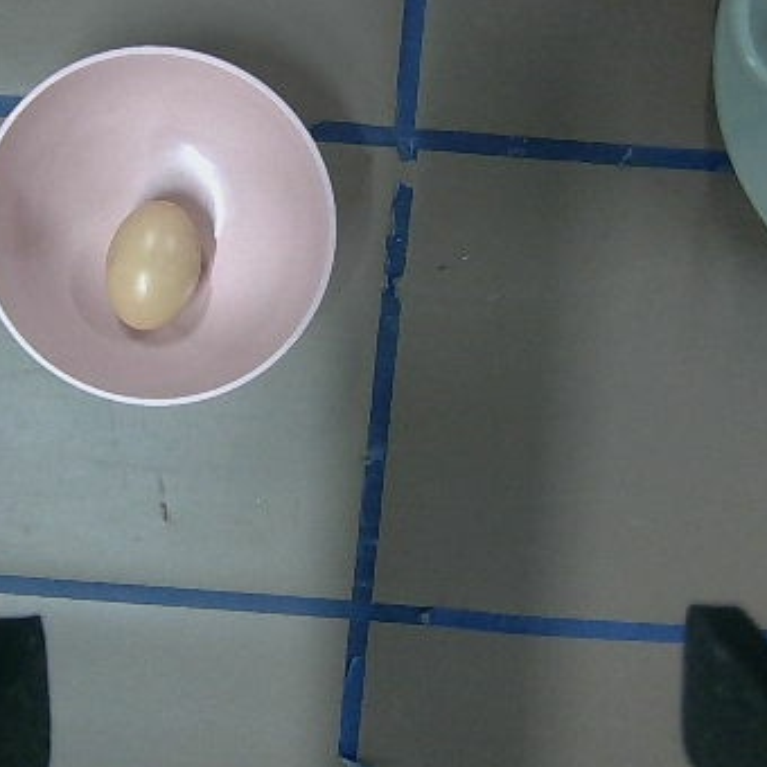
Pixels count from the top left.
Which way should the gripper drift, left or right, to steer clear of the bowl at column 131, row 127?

right

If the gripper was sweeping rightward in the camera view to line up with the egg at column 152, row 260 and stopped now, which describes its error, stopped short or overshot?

overshot

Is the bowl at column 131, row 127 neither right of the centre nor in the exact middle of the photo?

yes

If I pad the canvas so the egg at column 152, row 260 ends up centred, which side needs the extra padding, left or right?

left

